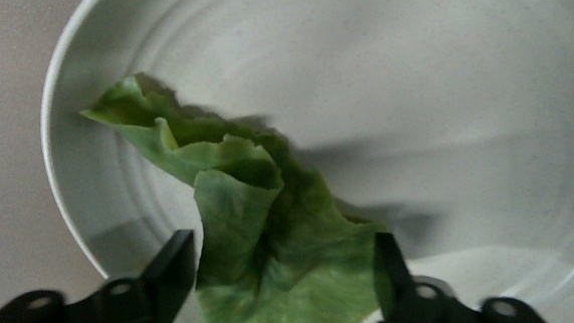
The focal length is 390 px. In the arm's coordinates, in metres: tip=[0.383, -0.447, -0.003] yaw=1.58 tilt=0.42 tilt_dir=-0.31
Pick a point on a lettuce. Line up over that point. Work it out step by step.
Lettuce: at (287, 277)
Where the gripper would land: (284, 258)
Offset right in the image ~ 0.004 m
Offset up in the image ~ 0.007 m, ignoring height (the point only appears below the landing spot because of the viewpoint)
Image right, in the arm's axes = (cos(yaw), sin(yaw)) = (cos(1.58), sin(1.58)) = (-0.009, 1.000)
Image up, in the arm's axes = (-sin(yaw), cos(yaw)) = (-1.000, -0.009)
Move = offset right * image right + offset up * image up = 0.004 * (-0.009, 1.000) + 0.007 * (-1.000, -0.009) = (-0.007, 0.004) m
New position = tip + move = (0.383, -0.447) + (-0.007, 0.004) = (0.376, -0.443) m
Length of the move = sqrt((-0.007)**2 + 0.004**2) = 0.008 m
Lined up before the move (within 0.02 m)? 0.008 < 0.02, so yes
